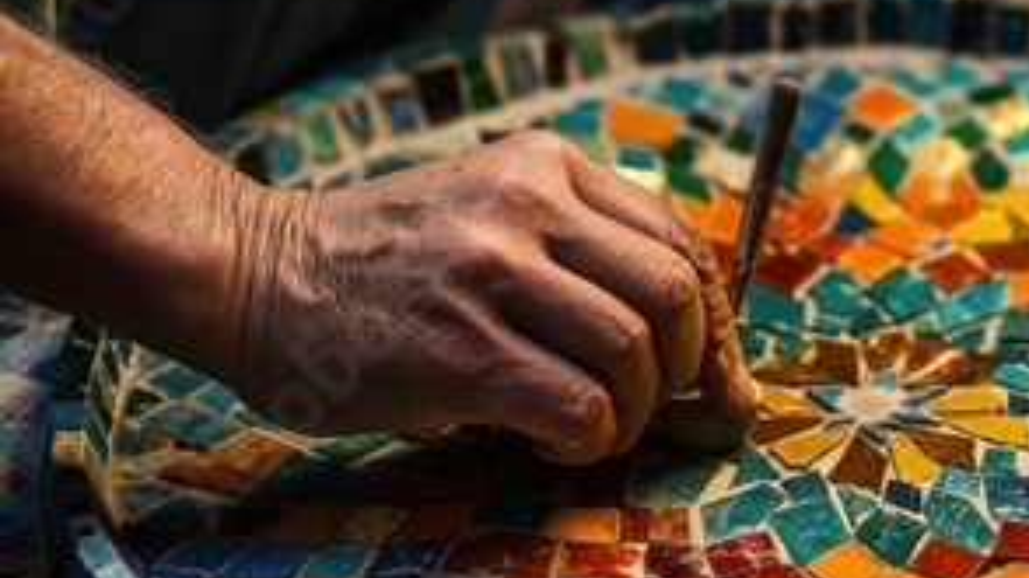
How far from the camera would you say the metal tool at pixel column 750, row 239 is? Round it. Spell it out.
eighty centimetres
